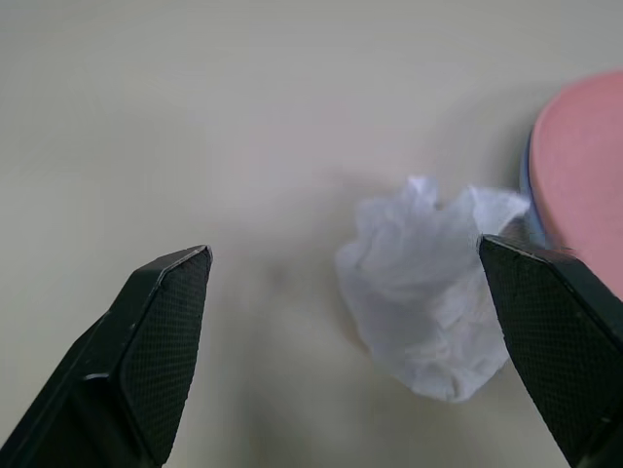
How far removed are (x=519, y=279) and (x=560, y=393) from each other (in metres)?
0.023

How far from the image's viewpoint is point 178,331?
77mm

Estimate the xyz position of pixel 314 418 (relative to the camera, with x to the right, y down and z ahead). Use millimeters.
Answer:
(2, 58, 121)

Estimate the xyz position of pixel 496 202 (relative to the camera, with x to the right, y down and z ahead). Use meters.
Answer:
(0.056, -0.009, 0.116)

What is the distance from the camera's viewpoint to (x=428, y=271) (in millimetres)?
115

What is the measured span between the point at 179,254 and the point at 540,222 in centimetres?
13.6

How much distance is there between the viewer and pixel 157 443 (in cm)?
6.5

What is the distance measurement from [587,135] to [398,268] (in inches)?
5.29

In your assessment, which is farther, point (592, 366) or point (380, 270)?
point (380, 270)

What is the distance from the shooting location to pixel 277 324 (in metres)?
0.143

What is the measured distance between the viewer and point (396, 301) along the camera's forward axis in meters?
0.118

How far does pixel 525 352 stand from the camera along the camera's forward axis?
0.079 m

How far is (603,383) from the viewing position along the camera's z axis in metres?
0.059

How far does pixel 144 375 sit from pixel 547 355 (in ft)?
0.235

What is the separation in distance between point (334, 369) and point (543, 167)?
0.121 m

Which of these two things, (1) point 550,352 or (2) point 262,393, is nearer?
(1) point 550,352

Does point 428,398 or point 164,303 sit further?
point 428,398

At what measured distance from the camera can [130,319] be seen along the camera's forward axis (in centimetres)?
6.3

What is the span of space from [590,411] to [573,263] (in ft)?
0.084

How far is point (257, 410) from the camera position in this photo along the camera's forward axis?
4.75 inches

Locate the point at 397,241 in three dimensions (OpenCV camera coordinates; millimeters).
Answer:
(28, 2, 124)

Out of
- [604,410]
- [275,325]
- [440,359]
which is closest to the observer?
[604,410]

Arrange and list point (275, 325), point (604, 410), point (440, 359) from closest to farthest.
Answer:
1. point (604, 410)
2. point (440, 359)
3. point (275, 325)
